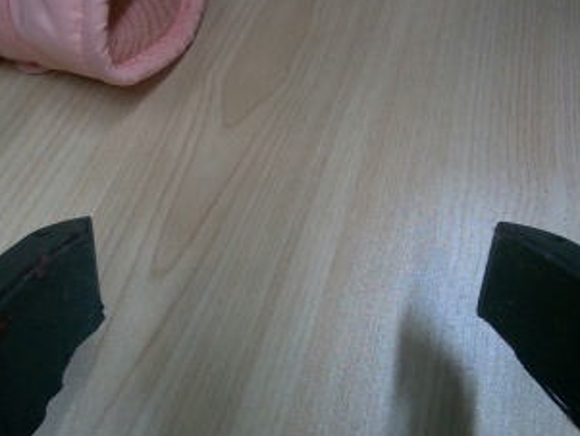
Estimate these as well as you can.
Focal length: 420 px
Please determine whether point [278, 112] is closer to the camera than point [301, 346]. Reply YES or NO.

NO.

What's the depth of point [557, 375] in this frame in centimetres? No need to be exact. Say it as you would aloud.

Eight centimetres.

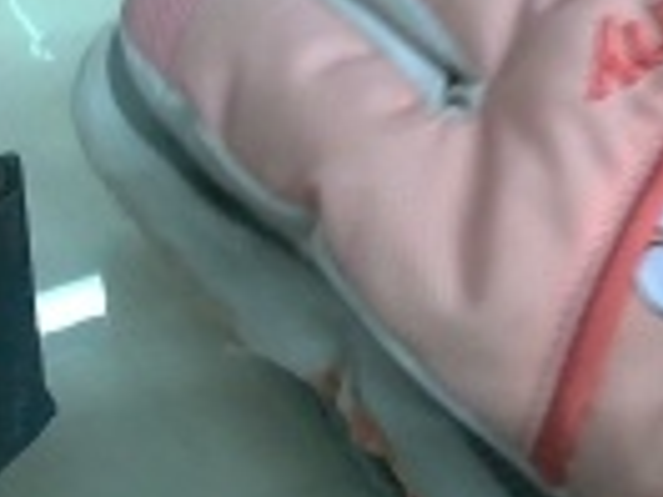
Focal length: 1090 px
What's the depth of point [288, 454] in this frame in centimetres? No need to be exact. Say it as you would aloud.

Nineteen centimetres.

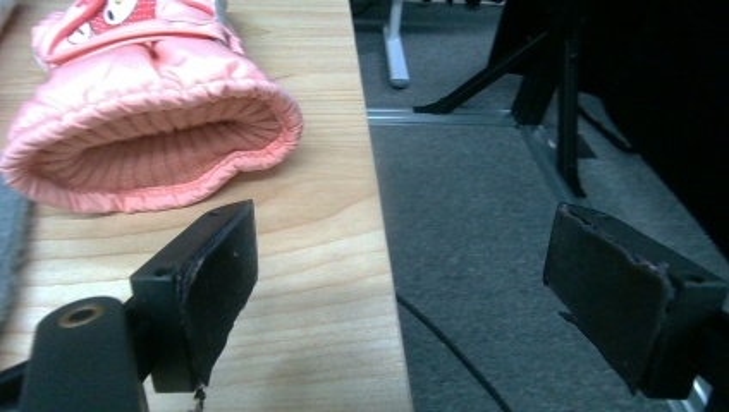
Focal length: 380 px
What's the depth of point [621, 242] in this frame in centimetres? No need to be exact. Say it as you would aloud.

Seven centimetres.

